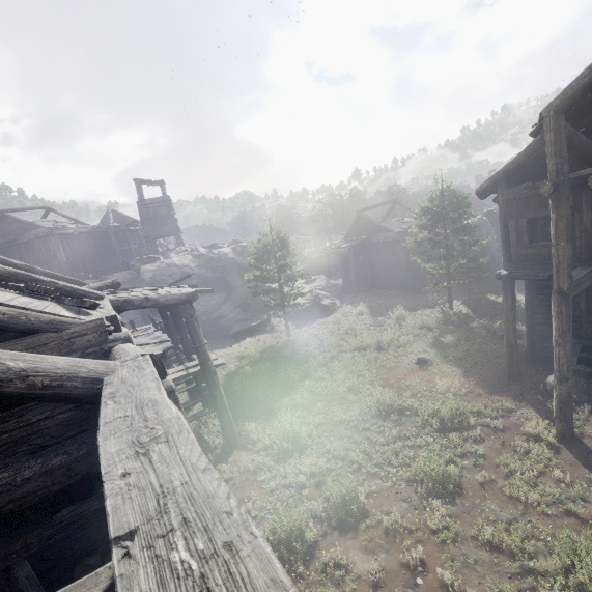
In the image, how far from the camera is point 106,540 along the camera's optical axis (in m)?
5.42

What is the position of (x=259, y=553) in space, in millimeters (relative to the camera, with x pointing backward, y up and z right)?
(-1000, -752, -104)

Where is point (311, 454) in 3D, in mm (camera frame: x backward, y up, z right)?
(-10638, -5005, 512)

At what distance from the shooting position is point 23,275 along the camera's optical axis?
848 centimetres

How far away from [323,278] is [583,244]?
2543cm

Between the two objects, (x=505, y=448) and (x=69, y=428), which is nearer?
(x=69, y=428)

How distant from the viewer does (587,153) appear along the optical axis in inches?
340

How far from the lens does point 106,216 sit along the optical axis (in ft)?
156

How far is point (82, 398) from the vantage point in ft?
9.20

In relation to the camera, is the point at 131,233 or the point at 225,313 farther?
the point at 131,233

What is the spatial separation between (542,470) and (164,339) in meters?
15.3

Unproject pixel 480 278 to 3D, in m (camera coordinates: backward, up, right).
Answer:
(-29.33, 1.61, 16.71)

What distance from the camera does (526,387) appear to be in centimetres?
1181

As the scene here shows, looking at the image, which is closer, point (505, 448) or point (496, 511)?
point (496, 511)

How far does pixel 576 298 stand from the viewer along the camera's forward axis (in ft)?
39.7

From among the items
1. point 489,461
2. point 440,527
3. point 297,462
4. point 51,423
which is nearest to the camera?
point 51,423

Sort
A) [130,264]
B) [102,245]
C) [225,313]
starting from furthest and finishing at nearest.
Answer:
[102,245]
[130,264]
[225,313]

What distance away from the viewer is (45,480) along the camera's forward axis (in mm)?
2780

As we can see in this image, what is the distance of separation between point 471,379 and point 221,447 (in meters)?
9.99

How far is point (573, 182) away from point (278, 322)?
19094 millimetres

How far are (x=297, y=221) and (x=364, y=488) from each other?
6113 centimetres

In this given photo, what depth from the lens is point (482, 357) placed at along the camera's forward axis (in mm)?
14976

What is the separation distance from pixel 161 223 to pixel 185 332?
27002 millimetres
